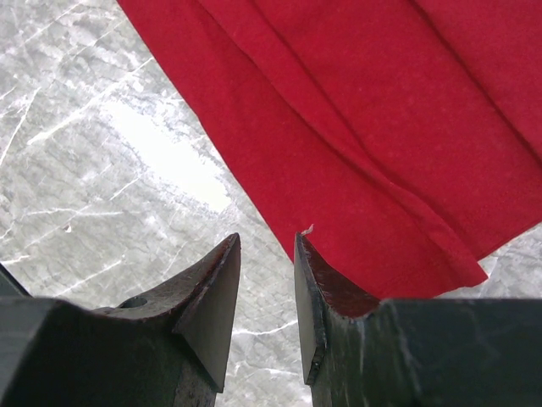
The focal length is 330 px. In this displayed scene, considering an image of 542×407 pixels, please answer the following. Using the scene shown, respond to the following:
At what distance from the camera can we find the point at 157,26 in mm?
251

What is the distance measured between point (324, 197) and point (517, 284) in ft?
0.45

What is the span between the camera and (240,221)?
0.821 ft

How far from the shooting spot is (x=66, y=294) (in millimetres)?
285

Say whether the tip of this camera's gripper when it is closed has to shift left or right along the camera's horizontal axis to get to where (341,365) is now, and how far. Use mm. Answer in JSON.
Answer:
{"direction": "right", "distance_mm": 16}

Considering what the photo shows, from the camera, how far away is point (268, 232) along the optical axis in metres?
0.25

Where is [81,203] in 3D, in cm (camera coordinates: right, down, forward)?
(-16.4, 0.1, 27.7)

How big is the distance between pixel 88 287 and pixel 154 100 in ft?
0.55

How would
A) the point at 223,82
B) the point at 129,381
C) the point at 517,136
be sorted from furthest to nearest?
the point at 223,82, the point at 517,136, the point at 129,381

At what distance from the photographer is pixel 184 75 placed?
249 millimetres

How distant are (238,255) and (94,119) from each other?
200 mm

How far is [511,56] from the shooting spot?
200 millimetres

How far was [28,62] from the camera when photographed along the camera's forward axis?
0.924 feet

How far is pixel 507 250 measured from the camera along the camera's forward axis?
0.21 meters

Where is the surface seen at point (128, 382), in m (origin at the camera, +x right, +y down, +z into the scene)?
(-0.023, 0.028, 0.052)

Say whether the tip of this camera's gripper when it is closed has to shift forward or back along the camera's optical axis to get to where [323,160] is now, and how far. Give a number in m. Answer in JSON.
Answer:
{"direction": "forward", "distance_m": 0.084}

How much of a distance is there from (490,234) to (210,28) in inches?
9.48

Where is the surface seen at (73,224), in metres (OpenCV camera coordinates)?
(-0.173, 0.019, 0.280)

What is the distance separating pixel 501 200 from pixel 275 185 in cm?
14.8

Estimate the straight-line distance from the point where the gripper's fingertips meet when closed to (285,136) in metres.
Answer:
0.11

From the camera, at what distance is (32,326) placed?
33 mm

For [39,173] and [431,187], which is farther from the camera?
[39,173]

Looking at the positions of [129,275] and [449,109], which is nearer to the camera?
[449,109]

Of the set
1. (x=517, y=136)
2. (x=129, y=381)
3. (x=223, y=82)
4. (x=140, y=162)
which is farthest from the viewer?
(x=140, y=162)

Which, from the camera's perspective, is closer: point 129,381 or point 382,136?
point 129,381

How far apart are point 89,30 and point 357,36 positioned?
0.21m

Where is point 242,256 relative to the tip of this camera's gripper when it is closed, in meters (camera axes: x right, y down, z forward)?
(-0.021, 0.023, 0.102)
